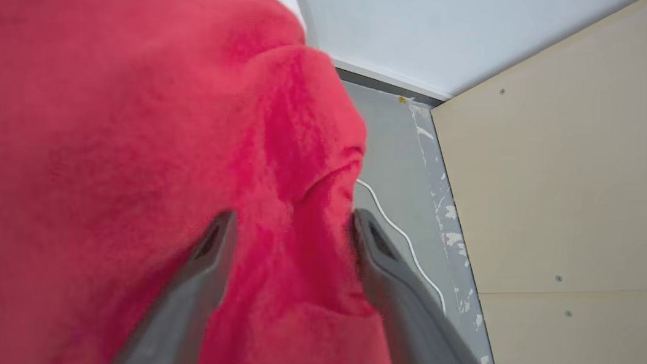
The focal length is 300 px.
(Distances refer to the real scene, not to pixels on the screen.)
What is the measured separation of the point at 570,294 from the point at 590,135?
31.6cm

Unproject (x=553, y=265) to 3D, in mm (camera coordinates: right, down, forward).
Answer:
(475, 174, 642)

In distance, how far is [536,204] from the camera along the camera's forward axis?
680mm

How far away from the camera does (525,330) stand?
67.3 cm

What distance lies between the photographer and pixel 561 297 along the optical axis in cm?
62.3

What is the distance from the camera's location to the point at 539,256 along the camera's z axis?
0.662m

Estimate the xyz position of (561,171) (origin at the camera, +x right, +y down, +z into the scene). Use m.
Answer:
(0.490, -0.022, 0.644)

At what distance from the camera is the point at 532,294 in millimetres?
669

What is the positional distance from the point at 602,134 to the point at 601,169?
68mm

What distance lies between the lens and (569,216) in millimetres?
623

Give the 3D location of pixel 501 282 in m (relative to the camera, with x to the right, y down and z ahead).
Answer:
(0.413, 0.235, 0.721)

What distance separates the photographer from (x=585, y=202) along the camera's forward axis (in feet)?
1.988

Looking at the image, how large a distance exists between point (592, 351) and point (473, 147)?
0.487 m

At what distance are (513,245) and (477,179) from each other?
6.99 inches

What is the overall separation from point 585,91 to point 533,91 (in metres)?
0.101

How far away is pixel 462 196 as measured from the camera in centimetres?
82.0

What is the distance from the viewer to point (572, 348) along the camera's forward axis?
594 mm

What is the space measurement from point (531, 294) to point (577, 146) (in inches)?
12.73
